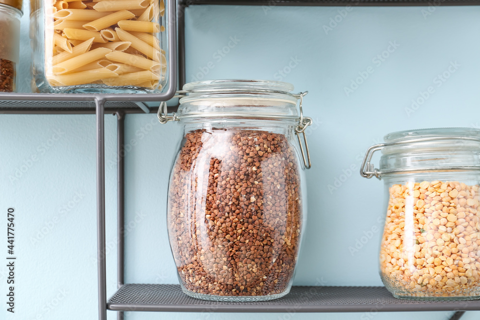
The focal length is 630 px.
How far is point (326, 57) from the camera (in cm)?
60.1
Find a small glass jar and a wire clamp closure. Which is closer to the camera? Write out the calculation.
Small glass jar: at (237, 189), depth: about 48.6 cm
Wire clamp closure: at (301, 130), depth: about 53.5 cm
Comparison: 48.6 < 53.5
Closer: small glass jar
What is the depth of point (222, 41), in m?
0.599
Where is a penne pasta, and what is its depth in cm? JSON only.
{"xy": [81, 77], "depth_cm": 48.0}
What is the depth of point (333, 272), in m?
0.591
